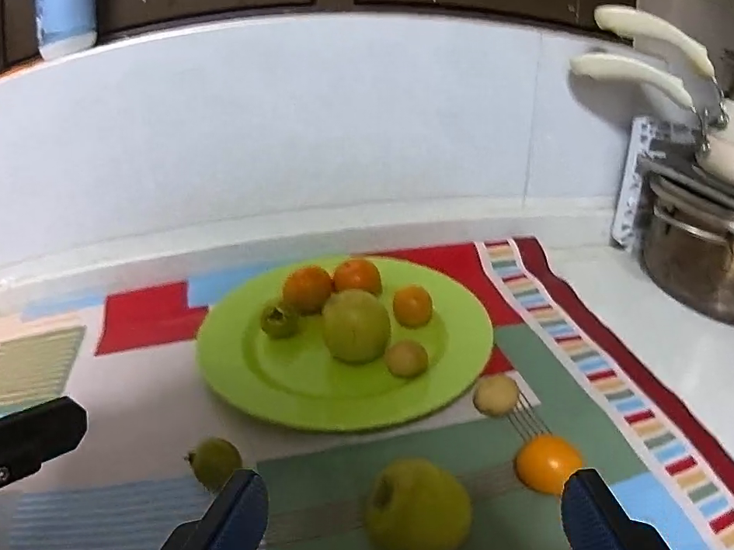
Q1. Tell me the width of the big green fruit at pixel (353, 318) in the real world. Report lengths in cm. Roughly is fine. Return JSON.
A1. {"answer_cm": 5}

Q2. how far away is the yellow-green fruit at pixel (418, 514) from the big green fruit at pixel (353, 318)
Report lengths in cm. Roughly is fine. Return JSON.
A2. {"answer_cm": 15}

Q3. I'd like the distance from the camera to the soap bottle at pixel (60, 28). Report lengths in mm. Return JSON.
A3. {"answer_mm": 261}

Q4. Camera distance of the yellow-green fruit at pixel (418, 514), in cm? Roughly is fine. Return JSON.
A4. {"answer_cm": 20}

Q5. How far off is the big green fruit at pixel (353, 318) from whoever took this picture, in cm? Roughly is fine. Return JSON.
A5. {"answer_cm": 32}

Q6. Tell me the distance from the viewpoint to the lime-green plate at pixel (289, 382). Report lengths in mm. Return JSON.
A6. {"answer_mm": 319}

